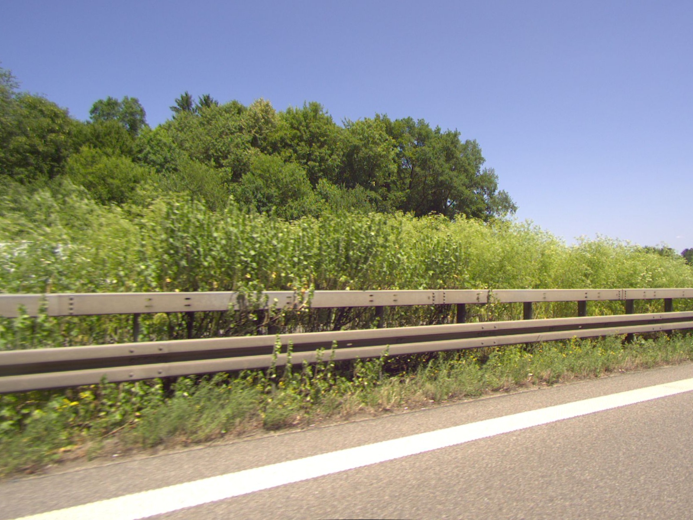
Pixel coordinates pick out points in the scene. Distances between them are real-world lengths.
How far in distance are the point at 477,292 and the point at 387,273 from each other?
4.39 ft

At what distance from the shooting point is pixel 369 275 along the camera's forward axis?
17.0 ft

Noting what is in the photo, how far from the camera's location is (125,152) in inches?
1419

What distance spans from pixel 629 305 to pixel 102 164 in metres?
32.9

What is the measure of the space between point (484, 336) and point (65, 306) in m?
4.56

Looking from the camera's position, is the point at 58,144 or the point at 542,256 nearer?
the point at 542,256

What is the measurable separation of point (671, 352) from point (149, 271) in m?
7.93

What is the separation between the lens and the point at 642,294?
7.45m

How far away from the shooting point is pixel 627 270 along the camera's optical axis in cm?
799

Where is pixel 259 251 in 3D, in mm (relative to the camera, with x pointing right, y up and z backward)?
(-916, 83, -4576)

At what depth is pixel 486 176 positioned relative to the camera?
68897 mm

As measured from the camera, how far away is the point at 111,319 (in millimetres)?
4364

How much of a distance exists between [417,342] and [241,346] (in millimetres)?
2047

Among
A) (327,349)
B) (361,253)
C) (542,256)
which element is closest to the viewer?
(327,349)

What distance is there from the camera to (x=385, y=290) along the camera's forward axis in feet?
16.7

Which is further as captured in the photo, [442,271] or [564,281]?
[564,281]

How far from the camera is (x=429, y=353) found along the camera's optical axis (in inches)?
227

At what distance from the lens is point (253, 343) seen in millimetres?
4168

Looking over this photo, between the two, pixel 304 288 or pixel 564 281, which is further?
pixel 564 281

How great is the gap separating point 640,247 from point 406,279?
6.57 meters

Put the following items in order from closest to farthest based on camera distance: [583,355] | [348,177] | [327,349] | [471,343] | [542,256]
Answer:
[327,349], [471,343], [583,355], [542,256], [348,177]

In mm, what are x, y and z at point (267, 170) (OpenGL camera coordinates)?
(-6182, 6772, -34013)

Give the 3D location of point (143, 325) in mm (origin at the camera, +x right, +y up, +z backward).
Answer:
(-2146, -665, -4649)
